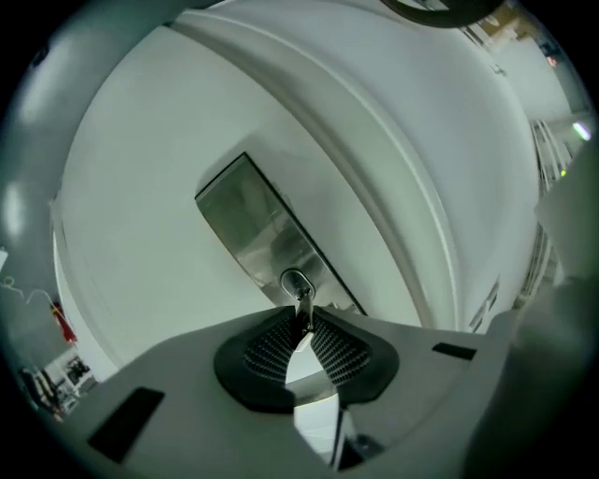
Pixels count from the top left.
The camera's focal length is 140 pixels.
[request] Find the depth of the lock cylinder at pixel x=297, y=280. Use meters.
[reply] Depth: 0.122 meters.
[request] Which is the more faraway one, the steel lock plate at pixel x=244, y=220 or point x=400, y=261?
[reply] Looks like point x=400, y=261.
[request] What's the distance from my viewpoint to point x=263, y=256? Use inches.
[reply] Maybe 4.7 inches.
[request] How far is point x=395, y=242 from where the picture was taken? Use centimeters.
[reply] The depth is 14.9 centimeters.
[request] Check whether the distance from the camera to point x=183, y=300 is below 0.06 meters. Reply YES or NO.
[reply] NO
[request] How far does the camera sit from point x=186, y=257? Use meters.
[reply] Its depth is about 0.129 meters.
